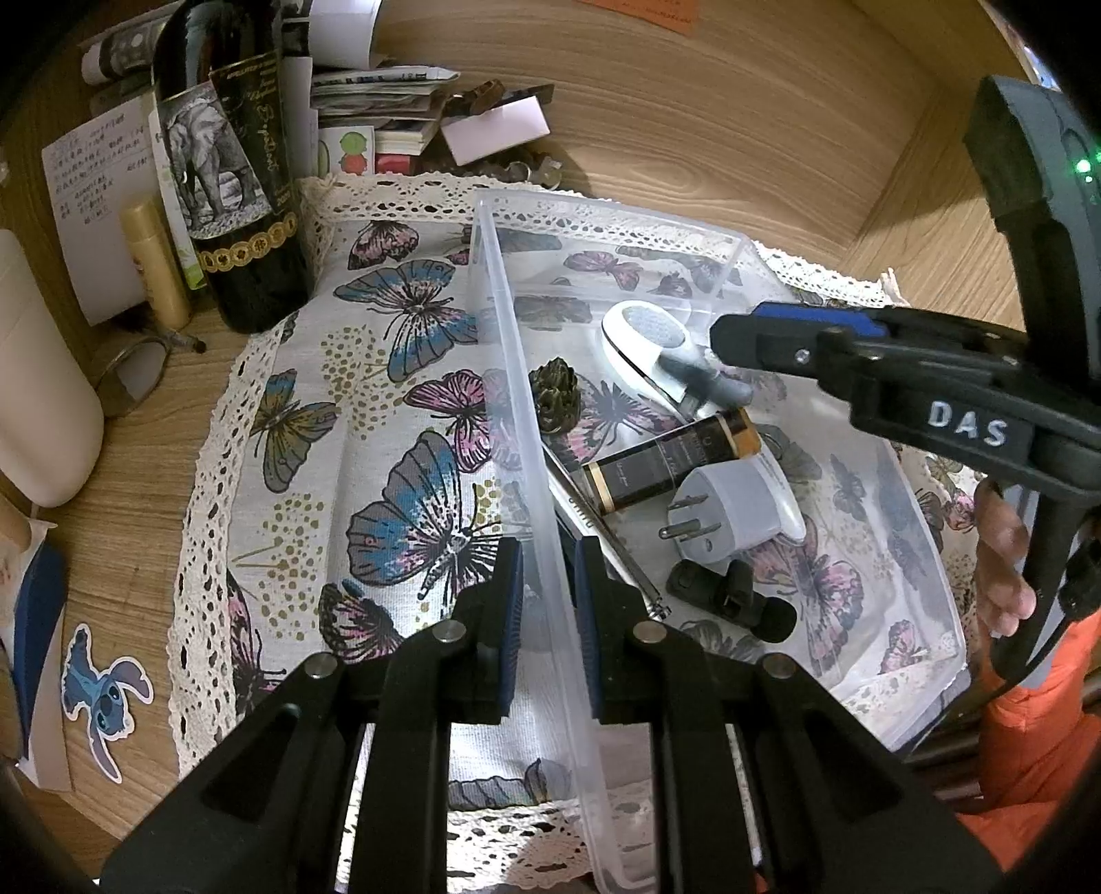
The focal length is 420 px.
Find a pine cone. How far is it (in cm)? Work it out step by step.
Pixel: (554, 393)
Endpoints: (550, 360), (564, 434)
Size in the image = sqrt((564 - 550)**2 + (434 - 360)**2) = 75 px
Actual size ~ 3.5 cm
Depth = focal length * actual size / size in the image = 420 * 3.5 / 75 = 19.6 cm
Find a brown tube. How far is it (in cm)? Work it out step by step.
Pixel: (668, 461)
Endpoints: (660, 435), (679, 484)
Size in the image = sqrt((679 - 660)**2 + (484 - 435)**2) = 53 px
Actual size ~ 2.2 cm
Depth = focal length * actual size / size in the image = 420 * 2.2 / 53 = 17.4 cm
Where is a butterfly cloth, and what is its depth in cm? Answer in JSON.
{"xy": [310, 427], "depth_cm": 17.2}
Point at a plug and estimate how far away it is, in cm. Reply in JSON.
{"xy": [730, 509], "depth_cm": 14.4}
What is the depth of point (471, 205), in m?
0.248
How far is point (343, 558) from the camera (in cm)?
14.2
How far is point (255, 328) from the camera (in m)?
0.204
